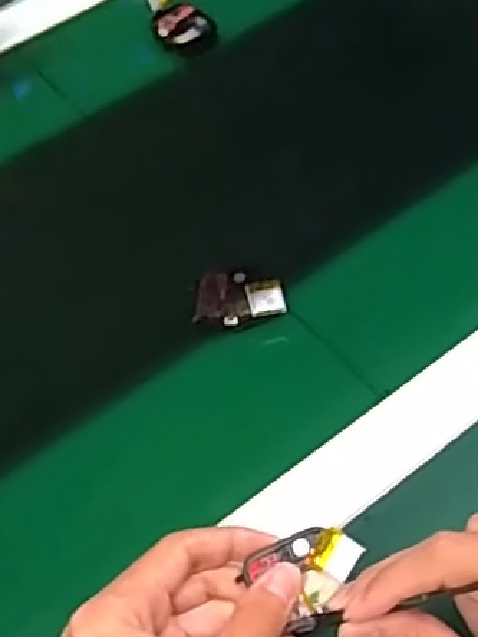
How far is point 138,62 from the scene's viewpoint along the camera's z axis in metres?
0.638

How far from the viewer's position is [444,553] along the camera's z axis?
0.277 m

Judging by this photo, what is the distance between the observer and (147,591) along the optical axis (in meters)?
0.325

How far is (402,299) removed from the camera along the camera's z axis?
0.503 meters
